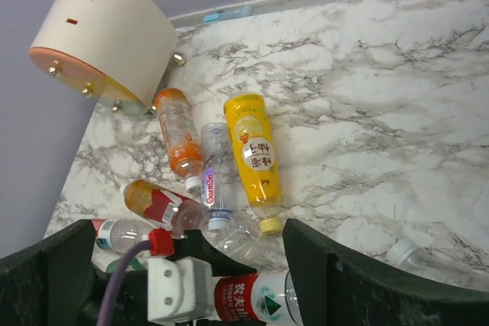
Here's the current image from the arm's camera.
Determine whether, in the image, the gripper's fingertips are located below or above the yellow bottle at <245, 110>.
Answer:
below
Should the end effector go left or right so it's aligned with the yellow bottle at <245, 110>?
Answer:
right
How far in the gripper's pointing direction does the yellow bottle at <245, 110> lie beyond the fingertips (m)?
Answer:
0.324 m
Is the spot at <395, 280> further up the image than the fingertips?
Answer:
no
